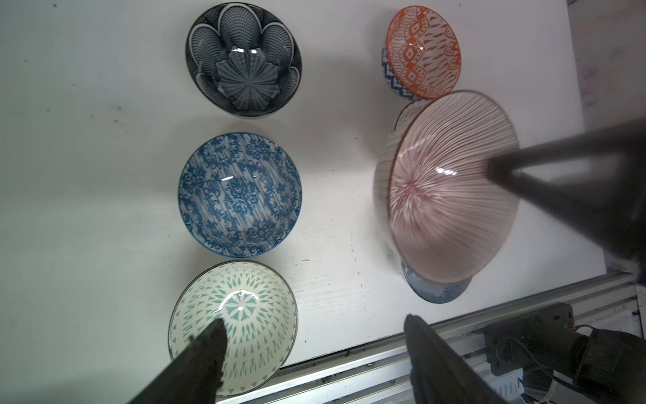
If I drew a straight line from the green lattice bowl at (x=244, y=315) to the navy bowl at (x=243, y=59), how long would it be? Roughly is fine.
approx. 28 centimetres
What's the depth of the green lattice bowl at (x=244, y=315) in this frame? Roughly is fine.
approx. 26 centimetres
Estimate the distance from the camera to the navy bowl at (x=243, y=59). Roughly is fine.
approx. 27 centimetres
Compare the depth of pixel (x=503, y=315) and pixel (x=182, y=56); which is closer to the camera?
pixel (x=182, y=56)
Tell me the distance from the camera to the blue scroll bowl at (x=240, y=194). Roughly is fine.
approx. 27 centimetres
